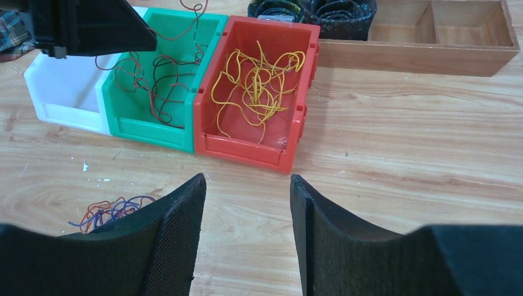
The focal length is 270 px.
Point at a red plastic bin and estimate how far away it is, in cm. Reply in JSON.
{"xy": [284, 37], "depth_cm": 34.2}
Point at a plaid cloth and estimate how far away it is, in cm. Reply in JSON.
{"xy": [15, 37], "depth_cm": 46.4}
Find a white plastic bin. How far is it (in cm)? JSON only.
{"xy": [64, 81], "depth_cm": 38.8}
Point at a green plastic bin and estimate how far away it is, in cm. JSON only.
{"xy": [135, 126], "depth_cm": 33.3}
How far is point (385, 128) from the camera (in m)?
0.344
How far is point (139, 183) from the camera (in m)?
0.348
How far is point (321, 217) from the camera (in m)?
0.085
